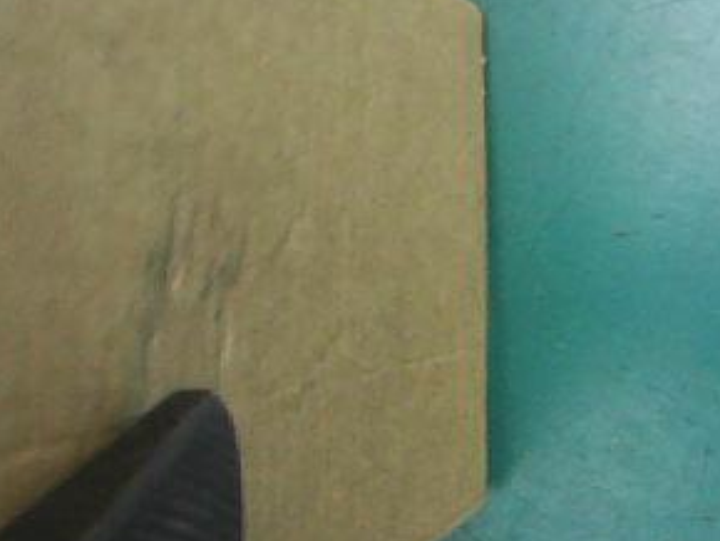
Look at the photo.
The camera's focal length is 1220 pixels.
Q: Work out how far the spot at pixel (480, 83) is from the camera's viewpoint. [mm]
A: It's about 247 mm away.
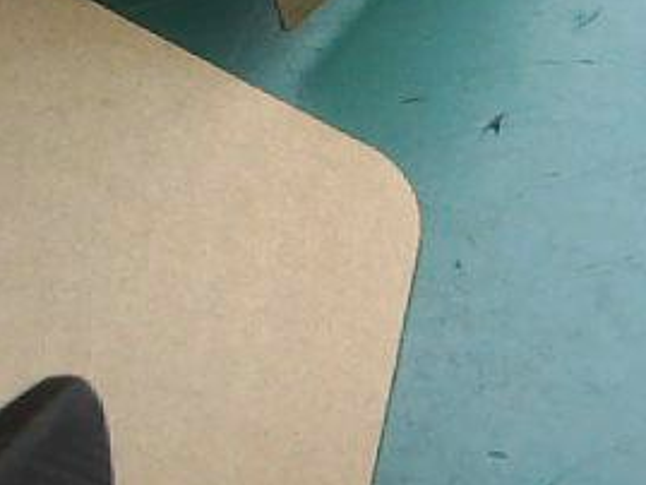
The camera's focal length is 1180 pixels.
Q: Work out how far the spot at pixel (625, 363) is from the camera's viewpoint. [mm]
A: It's about 233 mm away.
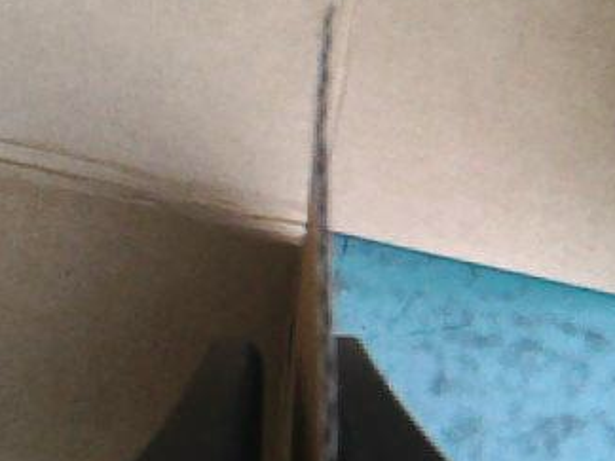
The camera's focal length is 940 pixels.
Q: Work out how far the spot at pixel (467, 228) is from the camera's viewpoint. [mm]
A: It's about 202 mm away.
